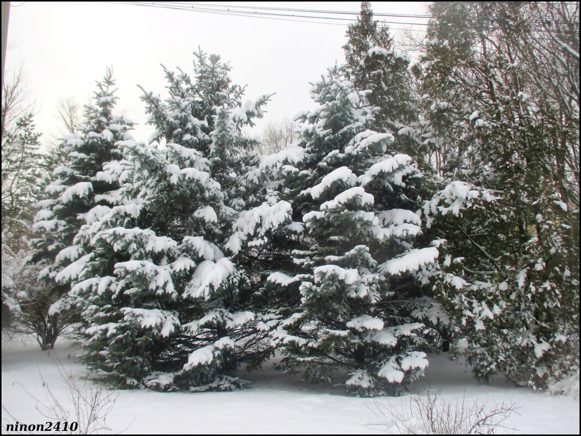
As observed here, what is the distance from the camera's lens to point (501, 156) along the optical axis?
6812mm

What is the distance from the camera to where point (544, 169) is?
6215mm

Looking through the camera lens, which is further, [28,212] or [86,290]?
[28,212]

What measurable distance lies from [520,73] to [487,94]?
69cm

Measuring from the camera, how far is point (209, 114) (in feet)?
26.2

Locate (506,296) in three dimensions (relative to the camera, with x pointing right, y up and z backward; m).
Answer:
(3.72, -1.35, -6.33)

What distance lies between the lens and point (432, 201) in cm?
696

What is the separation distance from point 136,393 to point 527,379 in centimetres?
661

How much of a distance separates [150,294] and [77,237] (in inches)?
85.1

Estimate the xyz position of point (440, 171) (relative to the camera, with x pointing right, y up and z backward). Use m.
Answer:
(3.47, 1.07, -8.48)

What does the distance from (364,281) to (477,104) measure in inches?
176

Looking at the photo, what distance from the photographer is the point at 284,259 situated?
7508 millimetres

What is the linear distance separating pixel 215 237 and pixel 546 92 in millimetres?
6706

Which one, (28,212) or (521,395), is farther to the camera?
(28,212)

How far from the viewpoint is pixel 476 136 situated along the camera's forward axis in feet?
23.5

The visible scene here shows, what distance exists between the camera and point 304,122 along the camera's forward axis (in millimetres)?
7758

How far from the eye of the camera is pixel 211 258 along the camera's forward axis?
6.73 m

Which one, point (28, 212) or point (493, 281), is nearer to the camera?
point (493, 281)

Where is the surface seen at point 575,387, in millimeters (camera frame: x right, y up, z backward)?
(3515, -2097, -4535)

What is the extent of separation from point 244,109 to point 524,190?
5.50 meters

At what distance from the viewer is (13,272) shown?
7277 mm
